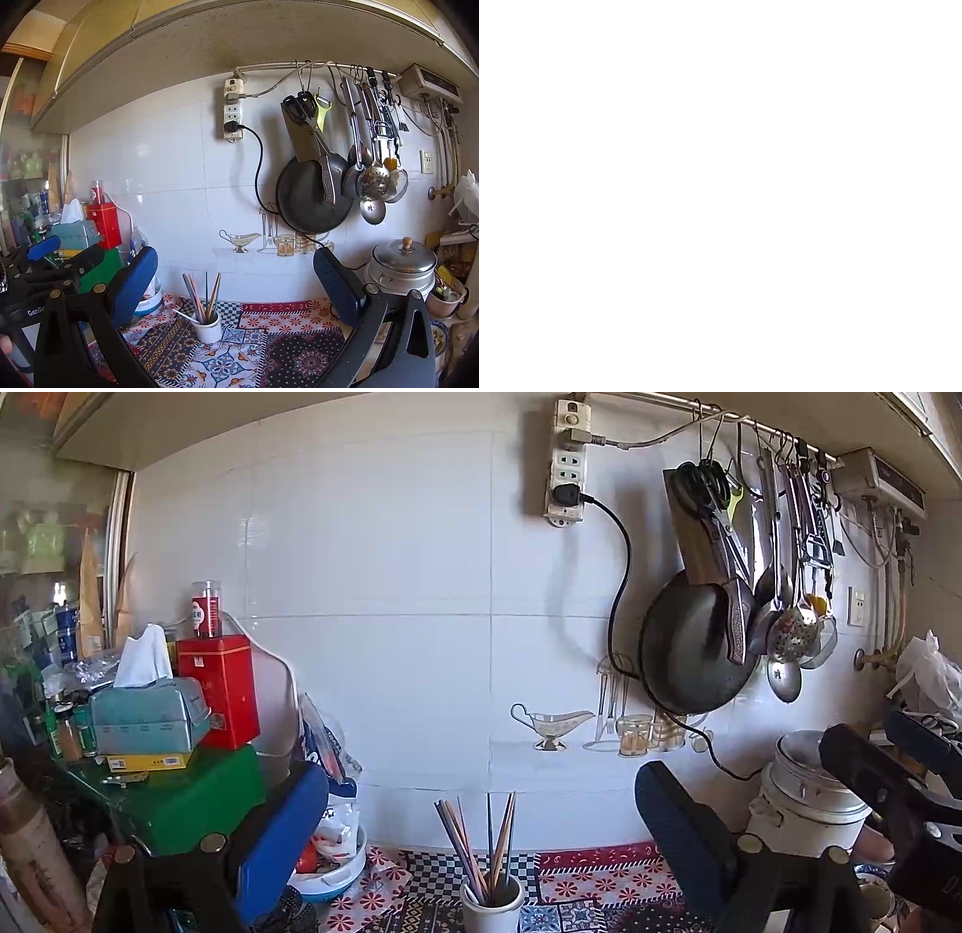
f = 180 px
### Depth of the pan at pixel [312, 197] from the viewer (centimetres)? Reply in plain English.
It's roughly 44.4 centimeters from the lens.

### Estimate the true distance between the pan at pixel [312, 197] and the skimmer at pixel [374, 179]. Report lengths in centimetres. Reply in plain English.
Straight line: 18.6 centimeters.

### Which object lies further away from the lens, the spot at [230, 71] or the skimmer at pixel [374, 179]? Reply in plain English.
It's the spot at [230, 71].

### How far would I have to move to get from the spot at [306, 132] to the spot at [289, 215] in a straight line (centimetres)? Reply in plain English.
They're about 22.5 centimeters apart.

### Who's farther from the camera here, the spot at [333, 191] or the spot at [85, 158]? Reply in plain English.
It's the spot at [85, 158].

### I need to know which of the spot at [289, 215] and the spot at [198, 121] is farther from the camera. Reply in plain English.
I'd go with the spot at [198, 121].

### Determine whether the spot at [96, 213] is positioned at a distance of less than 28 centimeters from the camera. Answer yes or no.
no

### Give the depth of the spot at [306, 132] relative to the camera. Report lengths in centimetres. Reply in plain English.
Maybe 42.0 centimeters.

